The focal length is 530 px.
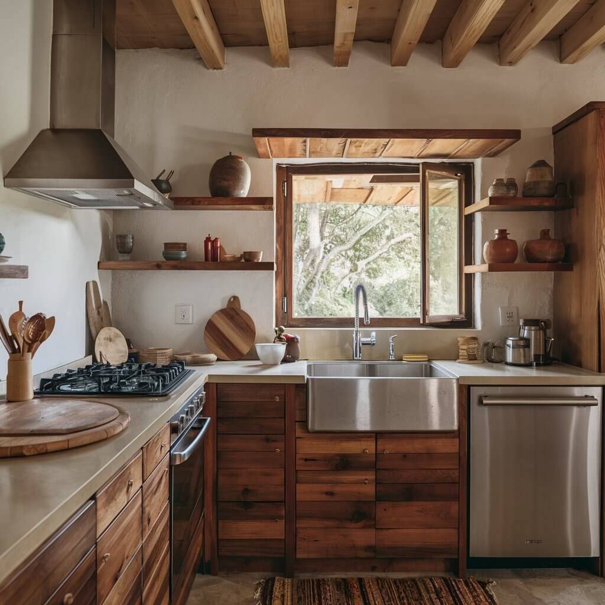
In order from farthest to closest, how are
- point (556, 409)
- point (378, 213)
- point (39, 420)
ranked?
1. point (378, 213)
2. point (556, 409)
3. point (39, 420)

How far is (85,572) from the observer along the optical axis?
1.07 metres

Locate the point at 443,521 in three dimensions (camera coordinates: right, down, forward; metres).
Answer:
(0.64, 1.00, 2.41)

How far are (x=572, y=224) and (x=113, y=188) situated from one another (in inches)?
89.5

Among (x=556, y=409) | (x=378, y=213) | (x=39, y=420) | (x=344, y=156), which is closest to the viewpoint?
(x=39, y=420)

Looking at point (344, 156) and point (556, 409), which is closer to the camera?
point (556, 409)

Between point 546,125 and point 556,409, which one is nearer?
point 556,409

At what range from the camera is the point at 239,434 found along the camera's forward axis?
7.95 ft

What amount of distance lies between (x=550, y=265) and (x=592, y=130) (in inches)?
26.5

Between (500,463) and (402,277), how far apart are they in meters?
1.34

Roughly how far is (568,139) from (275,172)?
62.7 inches

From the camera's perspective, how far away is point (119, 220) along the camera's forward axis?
3012mm

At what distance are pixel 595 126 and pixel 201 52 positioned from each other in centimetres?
201

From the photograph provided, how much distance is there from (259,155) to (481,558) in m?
2.37

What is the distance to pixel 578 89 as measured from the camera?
298 cm

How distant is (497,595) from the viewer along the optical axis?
7.53 feet

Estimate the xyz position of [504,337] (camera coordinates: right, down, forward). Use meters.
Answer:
(1.14, 0.20, 2.99)

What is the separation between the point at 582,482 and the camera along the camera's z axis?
2412 mm

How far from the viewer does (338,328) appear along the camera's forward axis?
10.1 ft

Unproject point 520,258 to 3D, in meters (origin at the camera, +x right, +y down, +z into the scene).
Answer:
(1.24, -0.25, 3.00)

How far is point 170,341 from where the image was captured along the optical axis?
119 inches

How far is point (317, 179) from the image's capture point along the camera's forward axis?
10.5ft

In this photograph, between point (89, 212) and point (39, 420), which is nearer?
point (39, 420)
